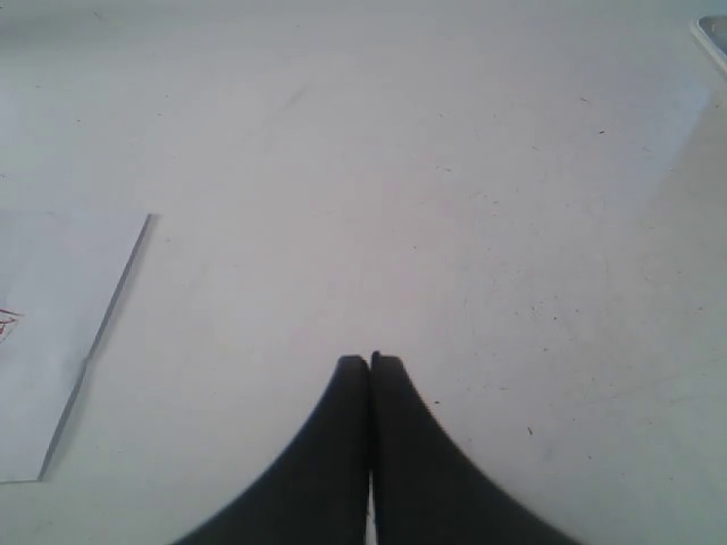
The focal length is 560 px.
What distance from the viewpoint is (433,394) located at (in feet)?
0.78

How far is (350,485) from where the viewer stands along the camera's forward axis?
0.07 meters

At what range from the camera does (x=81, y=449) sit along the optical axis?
0.22 m

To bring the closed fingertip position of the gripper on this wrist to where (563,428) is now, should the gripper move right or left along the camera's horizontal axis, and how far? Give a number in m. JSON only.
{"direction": "right", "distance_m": 0.080}

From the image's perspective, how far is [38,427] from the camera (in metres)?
0.23

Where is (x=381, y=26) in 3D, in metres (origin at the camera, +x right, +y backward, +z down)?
(0.017, -0.491, -0.193)

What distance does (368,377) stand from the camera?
0.343 feet

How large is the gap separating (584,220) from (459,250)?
0.08m

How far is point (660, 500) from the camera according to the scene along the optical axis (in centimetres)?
20.9

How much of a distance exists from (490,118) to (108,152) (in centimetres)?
25.4

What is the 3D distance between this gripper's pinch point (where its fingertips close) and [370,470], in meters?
0.03

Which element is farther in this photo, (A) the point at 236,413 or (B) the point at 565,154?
(B) the point at 565,154

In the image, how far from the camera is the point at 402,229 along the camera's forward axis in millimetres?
310

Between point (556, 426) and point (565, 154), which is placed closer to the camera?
point (556, 426)

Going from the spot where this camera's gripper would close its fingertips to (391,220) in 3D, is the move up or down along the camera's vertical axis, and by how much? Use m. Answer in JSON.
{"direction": "up", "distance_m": 0.047}

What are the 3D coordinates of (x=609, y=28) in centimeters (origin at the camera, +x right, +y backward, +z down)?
(21.3, -48.5, -18.8)

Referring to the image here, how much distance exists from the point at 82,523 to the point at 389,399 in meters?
0.17

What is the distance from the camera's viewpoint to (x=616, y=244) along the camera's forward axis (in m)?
0.30

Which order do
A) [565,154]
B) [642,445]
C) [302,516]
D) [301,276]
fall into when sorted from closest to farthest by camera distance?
[302,516] → [642,445] → [301,276] → [565,154]

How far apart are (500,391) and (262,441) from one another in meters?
0.10

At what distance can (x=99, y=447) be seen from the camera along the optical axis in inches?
8.70

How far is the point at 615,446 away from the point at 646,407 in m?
0.03

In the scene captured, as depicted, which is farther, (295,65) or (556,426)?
(295,65)

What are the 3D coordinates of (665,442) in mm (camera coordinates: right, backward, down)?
(121, -225, 78)

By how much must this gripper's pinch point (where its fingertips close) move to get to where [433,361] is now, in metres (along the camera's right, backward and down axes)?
(0.030, -0.129, 0.019)

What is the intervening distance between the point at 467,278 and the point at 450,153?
0.11 metres

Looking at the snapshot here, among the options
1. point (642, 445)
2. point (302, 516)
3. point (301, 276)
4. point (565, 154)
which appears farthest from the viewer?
point (565, 154)
